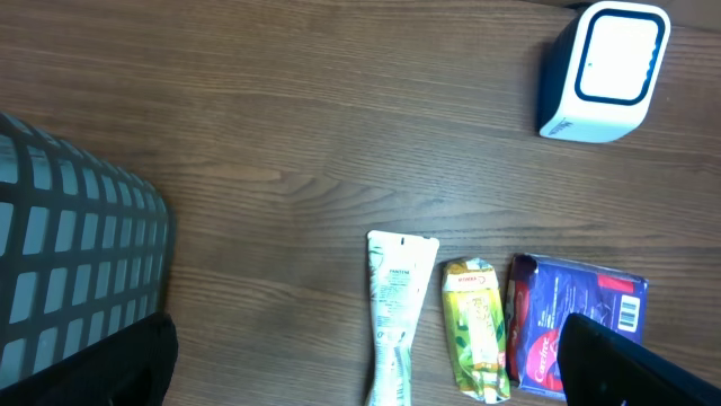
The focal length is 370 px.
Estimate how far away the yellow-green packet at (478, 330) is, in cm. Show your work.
Real size ≈ 5.5 cm
Edges: (448, 334), (503, 328)
Size in pixels = √((503 − 448)² + (334 − 328)²) = 55 px
Depth = focal length × real size / size in pixels = 370 × 5.5 / 55 = 37.0 cm
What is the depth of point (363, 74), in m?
0.431
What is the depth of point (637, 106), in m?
0.362
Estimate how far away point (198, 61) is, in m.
0.432
